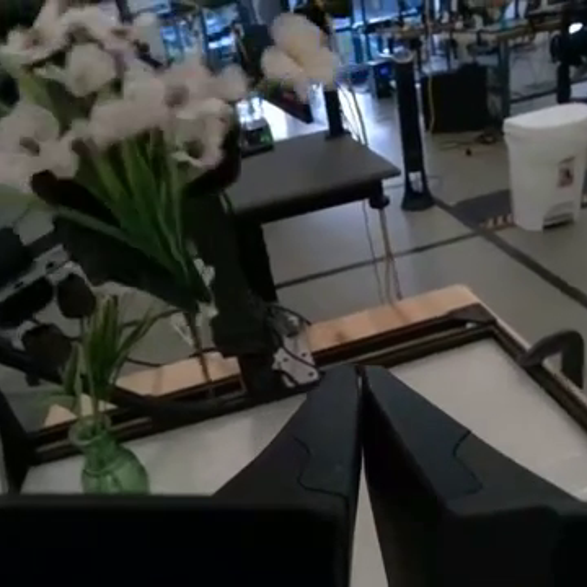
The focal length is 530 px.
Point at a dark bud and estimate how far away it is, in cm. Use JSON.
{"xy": [75, 299], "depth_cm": 49.4}
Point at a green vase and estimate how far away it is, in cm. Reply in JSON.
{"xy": [113, 470], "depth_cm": 62.0}
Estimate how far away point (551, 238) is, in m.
2.981
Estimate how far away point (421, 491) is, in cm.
6.6
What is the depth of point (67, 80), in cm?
26.7
